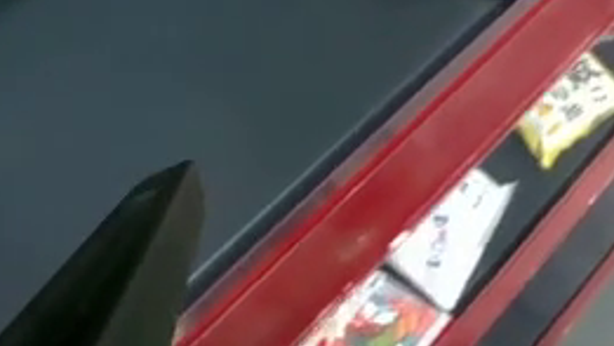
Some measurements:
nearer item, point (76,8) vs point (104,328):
point (104,328)
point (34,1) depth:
12.9in
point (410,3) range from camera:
12.1in
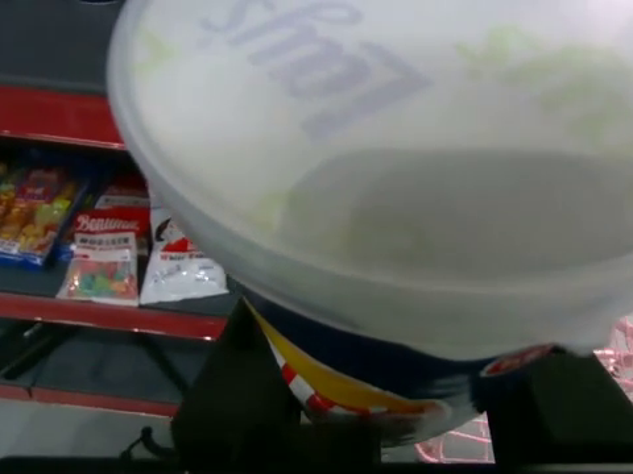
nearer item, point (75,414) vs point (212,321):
point (212,321)
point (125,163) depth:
33.5in
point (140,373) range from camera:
40.6in
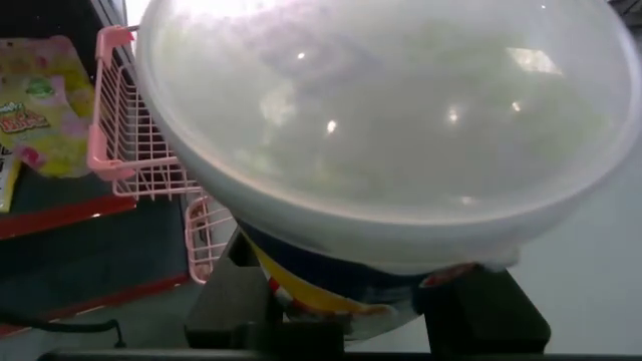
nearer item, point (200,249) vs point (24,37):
point (24,37)
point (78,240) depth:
37.8in
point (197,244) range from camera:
39.8in
